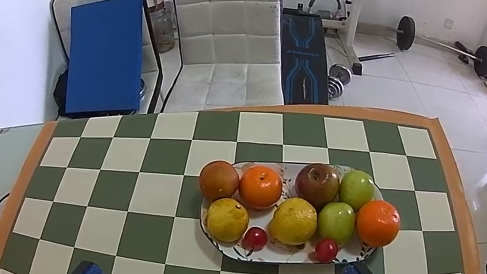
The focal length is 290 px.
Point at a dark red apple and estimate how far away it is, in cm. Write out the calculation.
Position in the image: (317, 182)
Edge pixels: (301, 170), (336, 197)
Size in the image = sqrt((336 - 301)^2 + (197 - 170)^2) = 44 px
Real size ≈ 6.1 cm
Depth = focal length * real size / size in the image = 290 * 6.1 / 44 = 40.2 cm
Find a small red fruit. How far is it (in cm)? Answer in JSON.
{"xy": [327, 249], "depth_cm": 33.6}
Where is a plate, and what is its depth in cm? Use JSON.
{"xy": [274, 253], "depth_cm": 37.5}
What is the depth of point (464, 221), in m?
0.37
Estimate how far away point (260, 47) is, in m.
1.02
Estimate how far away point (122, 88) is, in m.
0.95
